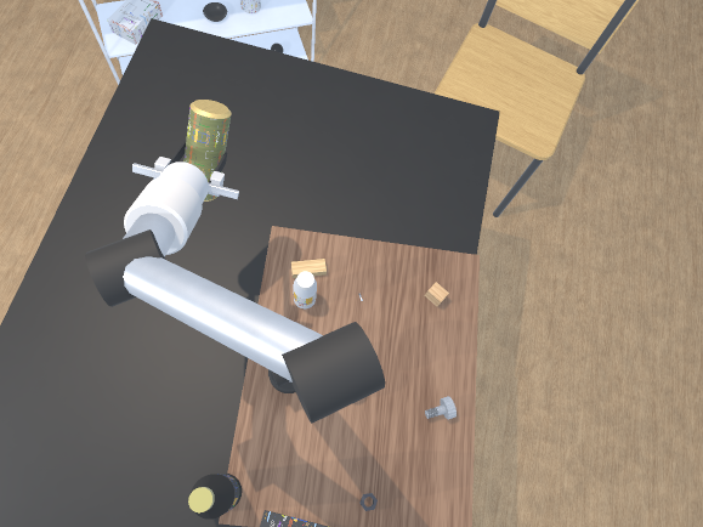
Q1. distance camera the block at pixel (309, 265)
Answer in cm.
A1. The block at pixel (309, 265) sits 103.8 centimetres from the camera.

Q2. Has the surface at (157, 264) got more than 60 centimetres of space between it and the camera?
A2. no

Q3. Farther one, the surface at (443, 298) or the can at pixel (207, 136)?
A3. Given the surface at (443, 298) and the can at pixel (207, 136), the farther one from the lens is the surface at (443, 298).

